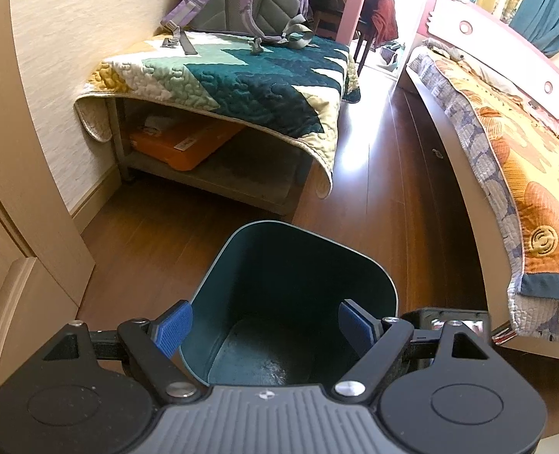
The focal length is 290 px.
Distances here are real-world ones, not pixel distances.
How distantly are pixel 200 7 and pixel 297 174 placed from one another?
53.7 centimetres

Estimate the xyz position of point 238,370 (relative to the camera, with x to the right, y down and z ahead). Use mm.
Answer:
(-76, 271, 486)

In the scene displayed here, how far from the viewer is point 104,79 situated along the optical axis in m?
0.462

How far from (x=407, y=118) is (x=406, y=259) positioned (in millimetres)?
1056

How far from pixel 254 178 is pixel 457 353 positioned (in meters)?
0.645

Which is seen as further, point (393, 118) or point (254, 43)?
point (393, 118)

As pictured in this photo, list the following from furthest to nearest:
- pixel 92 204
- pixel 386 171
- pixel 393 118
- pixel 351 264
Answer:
1. pixel 393 118
2. pixel 386 171
3. pixel 92 204
4. pixel 351 264

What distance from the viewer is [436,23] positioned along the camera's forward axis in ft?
4.649

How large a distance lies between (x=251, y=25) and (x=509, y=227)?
0.776m

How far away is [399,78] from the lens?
1848 millimetres

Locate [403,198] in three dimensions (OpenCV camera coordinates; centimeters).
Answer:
(43.9, -10.3, 93.6)

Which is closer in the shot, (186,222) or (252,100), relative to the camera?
(252,100)

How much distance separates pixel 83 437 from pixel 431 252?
0.917 m

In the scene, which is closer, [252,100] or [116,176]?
[252,100]

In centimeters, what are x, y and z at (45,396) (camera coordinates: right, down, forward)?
(-5.4, 3.9, 4.0)

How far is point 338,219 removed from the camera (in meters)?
0.809

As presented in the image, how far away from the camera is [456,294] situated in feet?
2.325

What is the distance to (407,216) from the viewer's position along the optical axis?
879 millimetres

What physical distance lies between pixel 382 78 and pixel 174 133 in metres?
1.846

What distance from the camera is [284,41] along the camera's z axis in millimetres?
622

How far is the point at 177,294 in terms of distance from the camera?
57.2cm

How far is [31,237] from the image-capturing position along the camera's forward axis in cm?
32.4

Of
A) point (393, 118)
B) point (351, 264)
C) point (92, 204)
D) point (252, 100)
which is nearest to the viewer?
point (351, 264)
